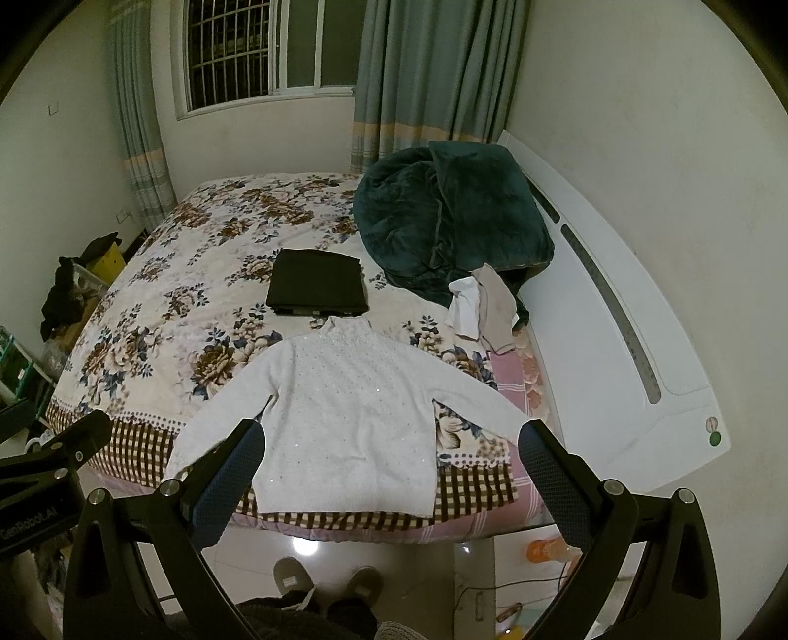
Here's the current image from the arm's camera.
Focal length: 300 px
If the white headboard @ (633,396) were pushed a little toward the right edge of the frame, would it get farther from the centre?
yes

Sliding the camera sideways to get the white headboard @ (633,396) out of the shot quickest, which way should it move, left or right?
left

